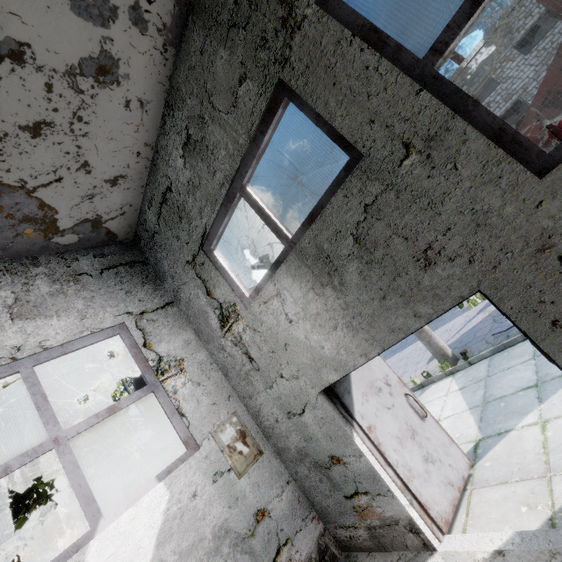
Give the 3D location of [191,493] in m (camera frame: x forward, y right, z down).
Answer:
(3.96, -1.26, 2.99)

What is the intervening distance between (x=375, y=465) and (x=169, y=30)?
621 centimetres

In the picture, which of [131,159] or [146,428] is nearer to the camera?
[131,159]

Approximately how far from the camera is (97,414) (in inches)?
158

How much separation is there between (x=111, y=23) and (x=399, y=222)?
12.9ft

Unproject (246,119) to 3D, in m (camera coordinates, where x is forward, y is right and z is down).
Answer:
(3.44, -0.42, -1.97)

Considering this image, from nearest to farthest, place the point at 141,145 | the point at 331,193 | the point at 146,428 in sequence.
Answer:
the point at 331,193 → the point at 141,145 → the point at 146,428

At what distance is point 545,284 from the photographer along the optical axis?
2113 mm

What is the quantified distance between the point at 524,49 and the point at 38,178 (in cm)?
3776

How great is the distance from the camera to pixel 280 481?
4629 mm

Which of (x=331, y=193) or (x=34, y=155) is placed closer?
(x=331, y=193)

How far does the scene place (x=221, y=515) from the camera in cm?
397

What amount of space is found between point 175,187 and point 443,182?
13.0 ft

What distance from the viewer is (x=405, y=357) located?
1249 centimetres

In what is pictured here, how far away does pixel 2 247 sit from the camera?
4441 mm

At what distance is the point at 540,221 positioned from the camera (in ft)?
6.70

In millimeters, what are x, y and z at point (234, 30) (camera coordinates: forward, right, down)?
(3221, -538, -2873)

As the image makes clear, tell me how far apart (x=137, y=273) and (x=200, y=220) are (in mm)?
2196

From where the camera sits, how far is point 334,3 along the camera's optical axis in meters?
2.55

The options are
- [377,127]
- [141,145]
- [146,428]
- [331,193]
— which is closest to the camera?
[377,127]

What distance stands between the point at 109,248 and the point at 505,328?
9790 millimetres

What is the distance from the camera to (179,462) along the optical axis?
4.14 meters

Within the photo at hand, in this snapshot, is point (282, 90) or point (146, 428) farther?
point (146, 428)
